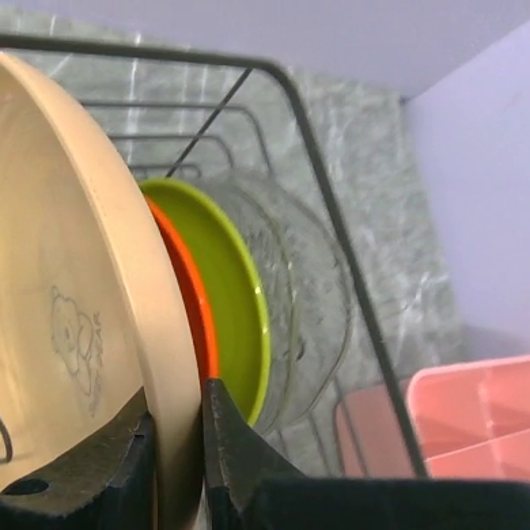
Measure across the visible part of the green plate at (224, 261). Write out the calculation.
Real size ≈ 10.3 cm
Edge pixels: (179, 181), (266, 388)
Apparent size = √((266 − 179)² + (388 − 181)²) = 225 px
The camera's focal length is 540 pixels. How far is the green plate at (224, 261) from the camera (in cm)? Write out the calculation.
Depth = focal length × real size / apparent size = 540 × 10.3 / 225 = 24.7 cm
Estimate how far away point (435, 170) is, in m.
0.609
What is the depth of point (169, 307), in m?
0.114
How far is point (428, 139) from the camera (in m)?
0.611
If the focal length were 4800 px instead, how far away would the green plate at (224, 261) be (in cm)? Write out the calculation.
Depth = focal length × real size / apparent size = 4800 × 10.3 / 225 = 219.7 cm
